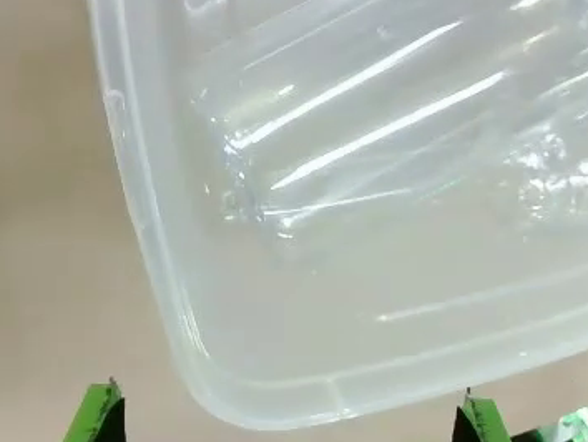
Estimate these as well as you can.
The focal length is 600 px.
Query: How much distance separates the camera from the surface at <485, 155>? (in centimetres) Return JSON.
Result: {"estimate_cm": 36.0}
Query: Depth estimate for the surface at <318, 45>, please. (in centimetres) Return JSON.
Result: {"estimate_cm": 31.3}
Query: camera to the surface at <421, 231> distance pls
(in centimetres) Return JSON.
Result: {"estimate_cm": 36.1}
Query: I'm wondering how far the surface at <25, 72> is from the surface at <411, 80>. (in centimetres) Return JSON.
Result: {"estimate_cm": 20.8}
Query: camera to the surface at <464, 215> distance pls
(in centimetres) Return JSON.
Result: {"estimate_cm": 36.4}
